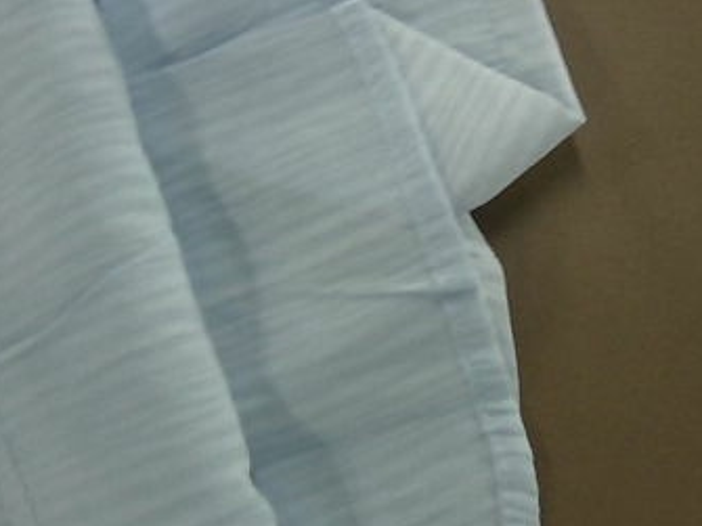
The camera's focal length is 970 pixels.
Point (154, 317) appears at a camera distance of 241 mm.
As the crow flies, point (621, 501) to point (154, 317) is 121 mm.
Relative to the camera, point (340, 359) sits at a depth of 242 mm.
In camera coordinates, point (237, 325) has a depth of 248 mm.
The camera is separated from point (518, 143) by 239 mm.
In camera coordinates, point (436, 126) has a depth of 242 mm.
Seen from the camera, point (168, 346) lies at a depth of 240 mm.
Straight-line distance, point (518, 143) to point (237, 325): 84 mm.
